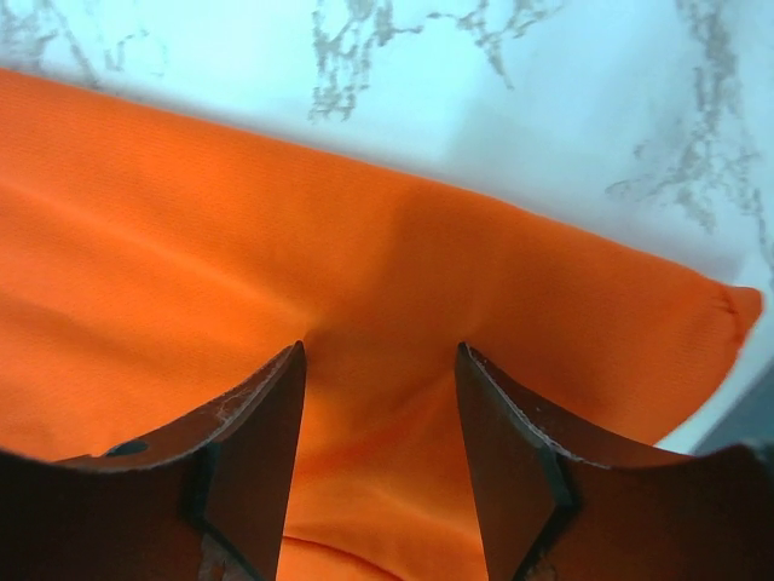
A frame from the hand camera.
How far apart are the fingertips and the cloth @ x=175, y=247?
7.2 centimetres
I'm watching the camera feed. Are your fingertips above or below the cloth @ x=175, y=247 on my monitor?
below
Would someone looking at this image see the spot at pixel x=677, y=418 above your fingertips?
no
